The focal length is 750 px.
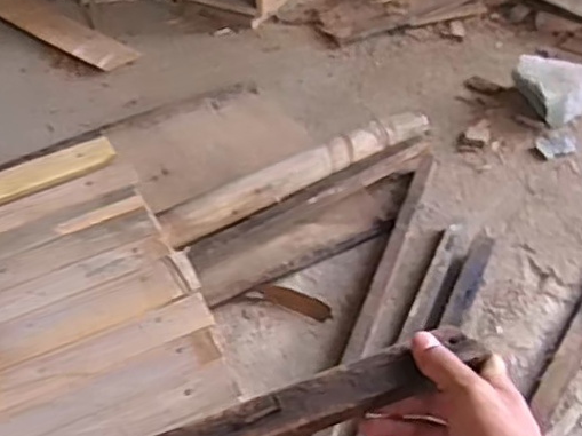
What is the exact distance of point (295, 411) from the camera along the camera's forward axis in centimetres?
46.3

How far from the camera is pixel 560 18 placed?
1488 millimetres

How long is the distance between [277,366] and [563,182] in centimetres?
56.4

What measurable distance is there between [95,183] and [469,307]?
1.849 feet

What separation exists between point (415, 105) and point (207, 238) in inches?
19.79

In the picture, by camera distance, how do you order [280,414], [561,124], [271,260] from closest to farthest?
1. [280,414]
2. [271,260]
3. [561,124]

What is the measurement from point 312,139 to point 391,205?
0.560 feet

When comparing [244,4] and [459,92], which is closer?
[459,92]

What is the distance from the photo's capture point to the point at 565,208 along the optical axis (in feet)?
3.918

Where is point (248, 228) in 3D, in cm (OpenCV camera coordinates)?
(-6.2, 1.5, 109.6)

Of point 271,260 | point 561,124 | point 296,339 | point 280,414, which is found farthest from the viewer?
point 561,124

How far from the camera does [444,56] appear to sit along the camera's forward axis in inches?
58.81

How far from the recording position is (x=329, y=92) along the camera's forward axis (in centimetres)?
141.1

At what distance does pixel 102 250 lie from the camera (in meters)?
0.591

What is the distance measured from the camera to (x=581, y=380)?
3.308ft

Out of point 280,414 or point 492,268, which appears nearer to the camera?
point 280,414

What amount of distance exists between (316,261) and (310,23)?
645 millimetres

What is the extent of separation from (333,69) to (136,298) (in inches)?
38.76

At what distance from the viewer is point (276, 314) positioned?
1045 millimetres

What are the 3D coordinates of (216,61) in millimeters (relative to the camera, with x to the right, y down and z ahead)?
(-146, -306, 1488)

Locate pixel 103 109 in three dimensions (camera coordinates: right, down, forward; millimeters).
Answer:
(-346, -200, 1387)

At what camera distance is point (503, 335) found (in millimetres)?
1026

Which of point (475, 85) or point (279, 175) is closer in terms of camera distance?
point (279, 175)
